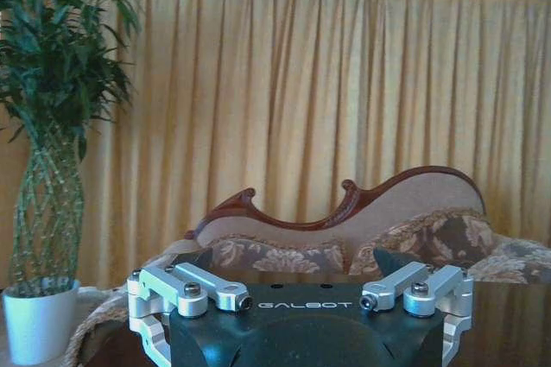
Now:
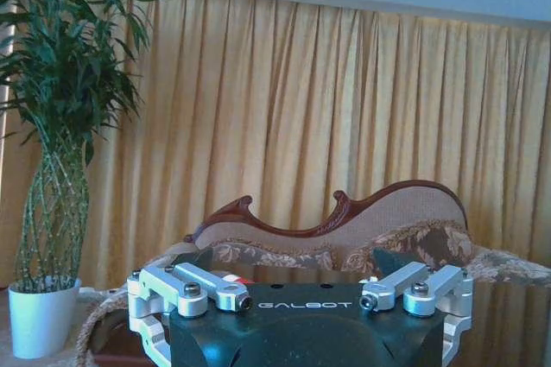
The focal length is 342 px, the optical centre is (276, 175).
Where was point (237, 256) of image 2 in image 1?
[240, 252]
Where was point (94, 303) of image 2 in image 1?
[97, 303]
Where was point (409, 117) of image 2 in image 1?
[420, 100]
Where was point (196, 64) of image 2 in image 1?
[192, 50]
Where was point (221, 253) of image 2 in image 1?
[224, 250]
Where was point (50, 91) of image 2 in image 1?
[35, 83]
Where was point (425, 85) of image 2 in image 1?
[436, 64]
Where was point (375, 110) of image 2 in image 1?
[383, 92]
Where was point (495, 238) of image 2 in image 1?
[513, 225]
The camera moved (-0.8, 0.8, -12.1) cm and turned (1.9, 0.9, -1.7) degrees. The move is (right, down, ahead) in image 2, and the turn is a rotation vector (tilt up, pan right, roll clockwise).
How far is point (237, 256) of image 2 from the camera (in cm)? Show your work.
Same point in image 1: (240, 252)
Lens distortion: small
Corrected for the turn = (240, 252) rotated by (-1.9, -0.9, 1.7) degrees = (232, 263)
Disparity in y = 263 - 256 = 7 px, too small to triangulate
Depth ≈ 172.8 cm
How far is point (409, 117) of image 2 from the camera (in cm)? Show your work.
Same point in image 1: (420, 100)
Lens distortion: small
Corrected for the turn = (420, 100) rotated by (-1.9, -0.9, 1.7) degrees = (415, 116)
Disparity in x = 415 - 409 = 6 px, too small to triangulate
Depth ≈ 265.8 cm
